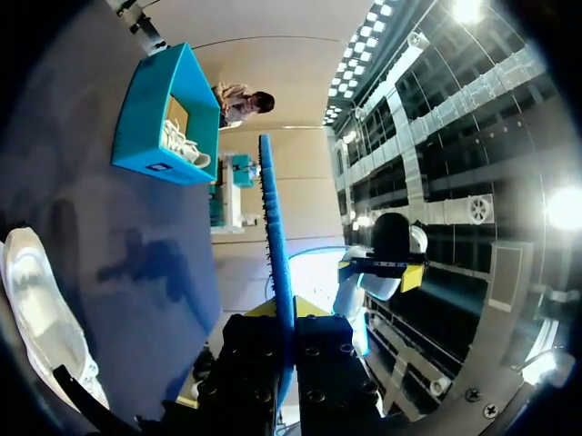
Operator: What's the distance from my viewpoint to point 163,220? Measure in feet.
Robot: 1.6 feet
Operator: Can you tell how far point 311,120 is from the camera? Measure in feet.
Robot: 8.5 feet
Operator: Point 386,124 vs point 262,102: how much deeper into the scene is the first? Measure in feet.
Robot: 11.3 feet
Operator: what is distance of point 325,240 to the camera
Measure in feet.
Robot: 7.5 feet
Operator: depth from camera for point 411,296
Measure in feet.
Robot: 14.8 feet
